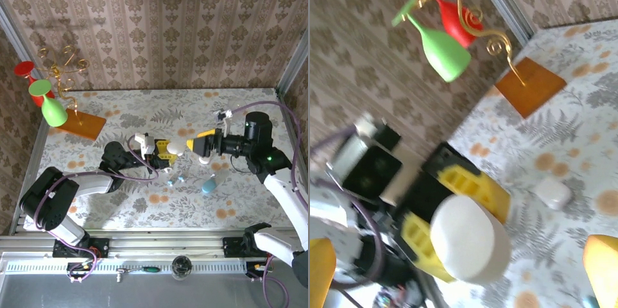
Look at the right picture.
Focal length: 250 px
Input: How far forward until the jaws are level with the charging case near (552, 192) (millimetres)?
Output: ~275 mm
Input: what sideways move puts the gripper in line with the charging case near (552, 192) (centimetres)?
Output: right: 16.0 cm
